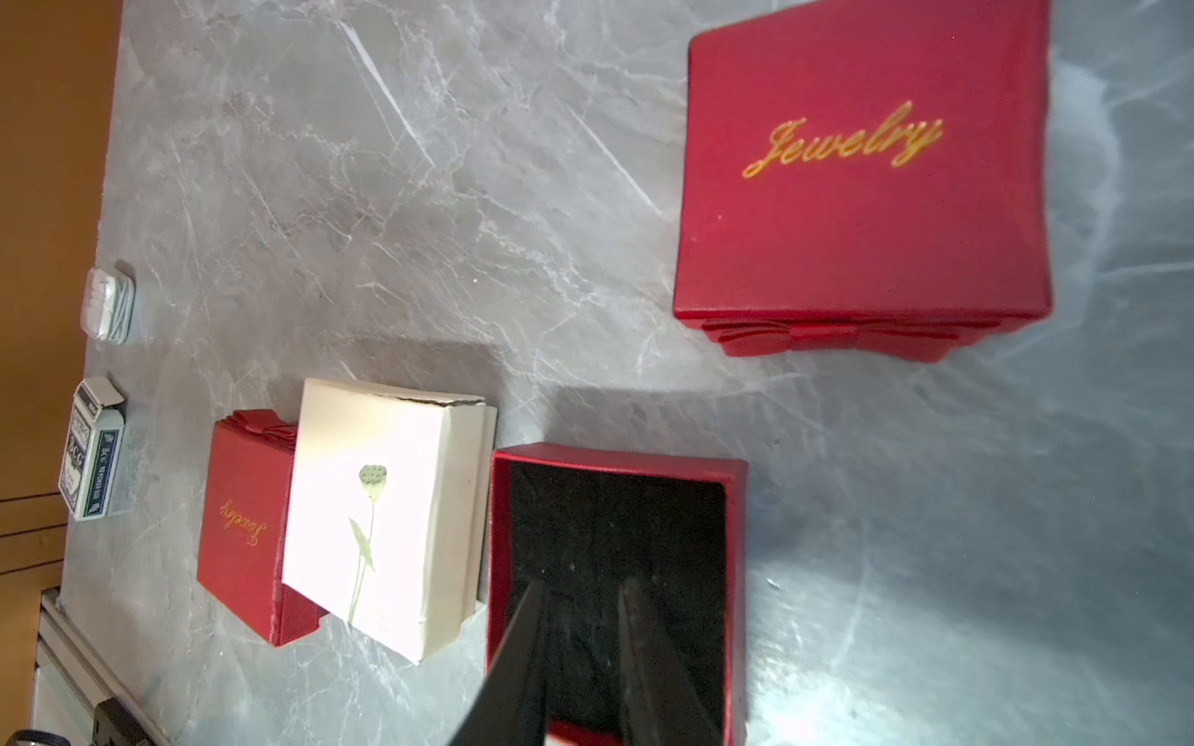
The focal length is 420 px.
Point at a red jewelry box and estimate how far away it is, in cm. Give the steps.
Location: (242, 537)
Edges: (233, 414), (269, 644)
Size in the image = sqrt((269 - 233)**2 + (644 - 414)**2) = 233 px
Real size ~ 11.1 cm
Distance from the camera = focal length * real size / size in the image = 420 * 11.1 / 233 = 20.0 cm
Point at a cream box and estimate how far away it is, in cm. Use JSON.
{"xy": [392, 449], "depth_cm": 16.2}
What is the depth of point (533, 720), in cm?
7.0
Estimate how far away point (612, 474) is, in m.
0.14
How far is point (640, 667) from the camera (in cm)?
7.1
